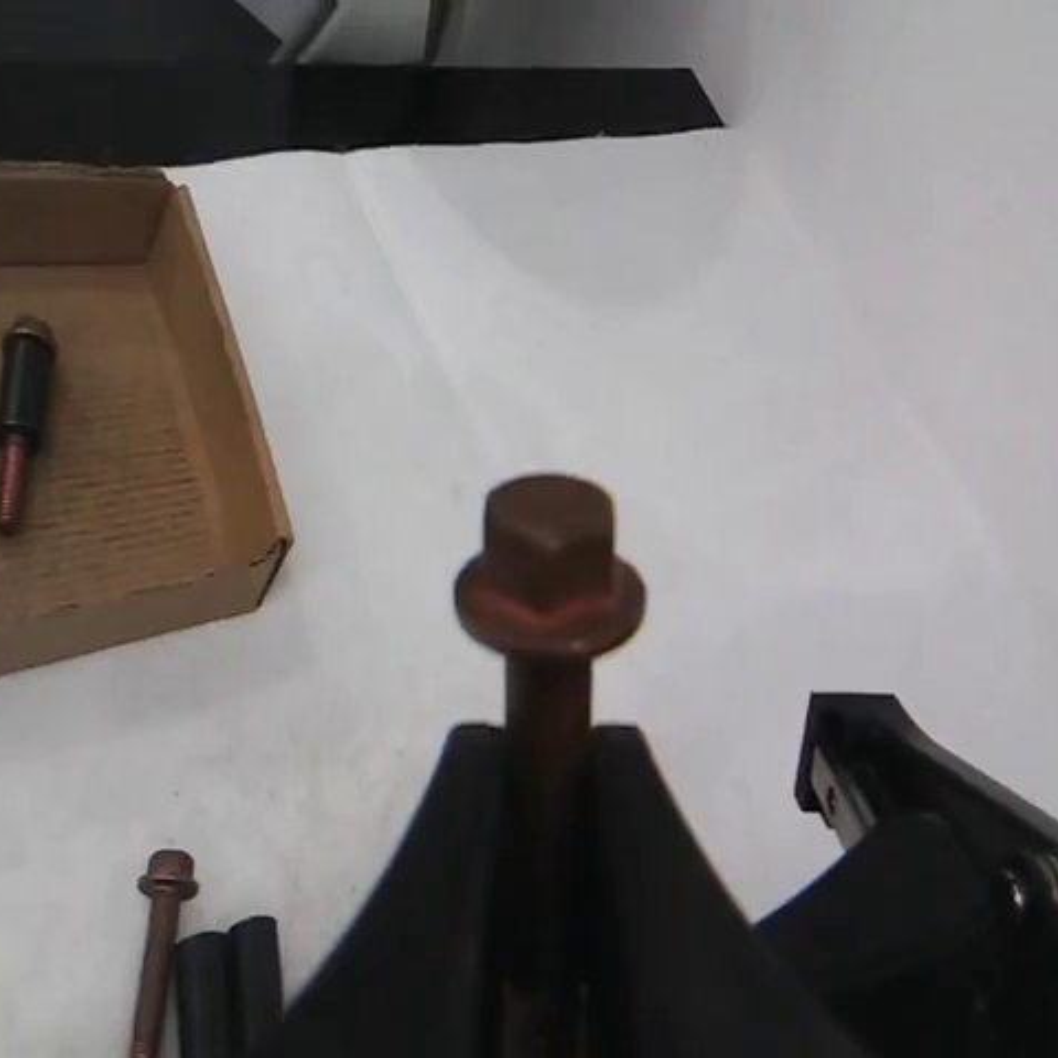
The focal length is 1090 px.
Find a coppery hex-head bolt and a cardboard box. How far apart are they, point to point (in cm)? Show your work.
Coppery hex-head bolt: at (29, 342), depth: about 35.9 cm
Cardboard box: at (157, 534), depth: about 36.2 cm
Gap across the image: about 7.5 cm
Depth gap = 36.2 - 35.9 = 0.3 cm
Distance = sqrt(gap across the image^2 + depth gap^2) = sqrt(7.5^2 + 0.3^2) = 7.5 cm
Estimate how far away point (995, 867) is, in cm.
16.1
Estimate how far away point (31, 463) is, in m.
0.354
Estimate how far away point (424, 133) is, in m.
0.518
